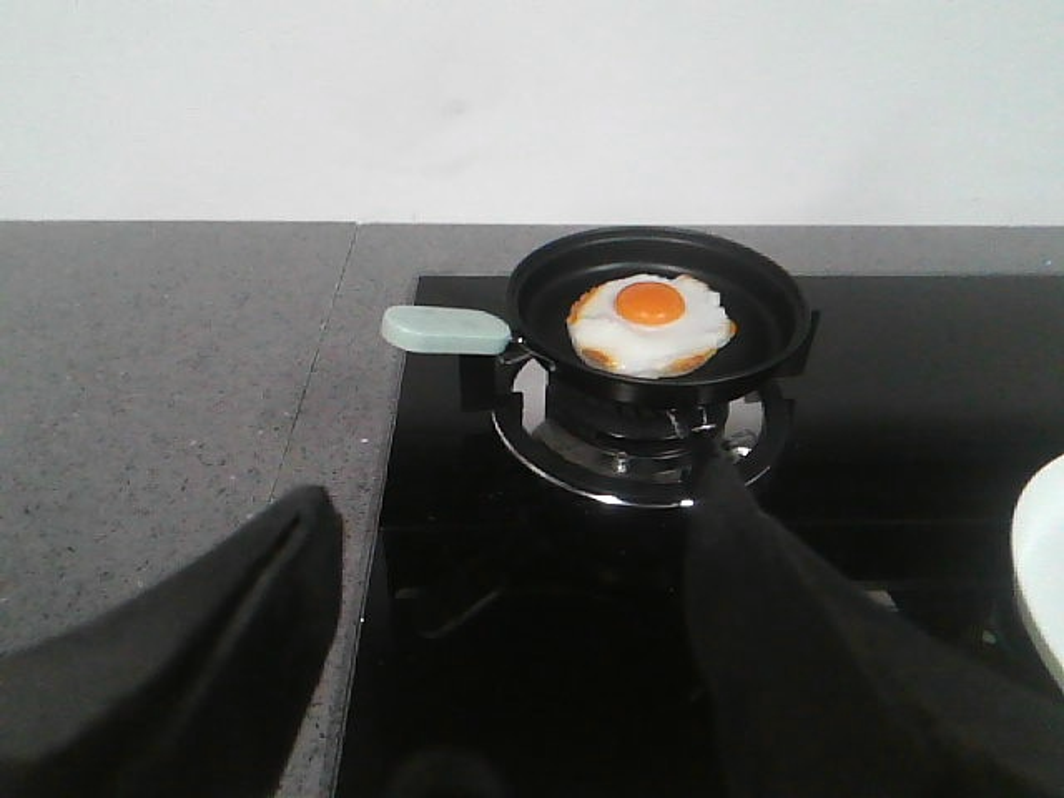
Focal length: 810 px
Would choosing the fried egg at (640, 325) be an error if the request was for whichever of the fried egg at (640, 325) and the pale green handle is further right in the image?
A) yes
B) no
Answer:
B
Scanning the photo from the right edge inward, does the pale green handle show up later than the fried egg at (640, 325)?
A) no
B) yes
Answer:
B
